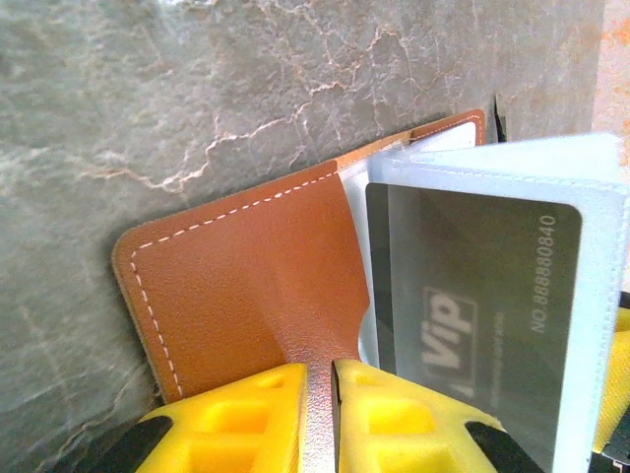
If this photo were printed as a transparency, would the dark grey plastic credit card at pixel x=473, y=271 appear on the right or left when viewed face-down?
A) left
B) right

A) left

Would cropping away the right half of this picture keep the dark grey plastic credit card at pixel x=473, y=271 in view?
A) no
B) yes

A) no

